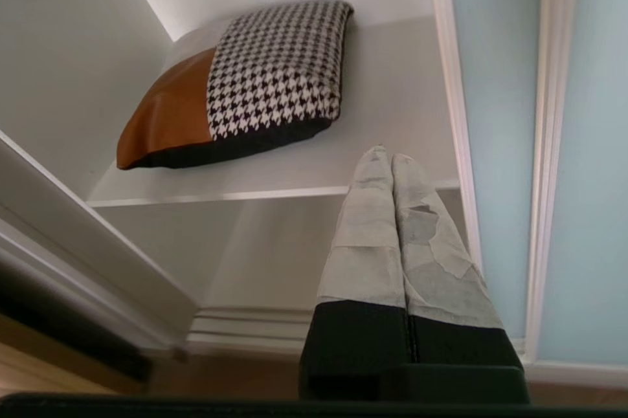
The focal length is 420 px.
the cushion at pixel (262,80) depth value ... 66 centimeters
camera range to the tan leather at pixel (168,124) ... 69 centimeters
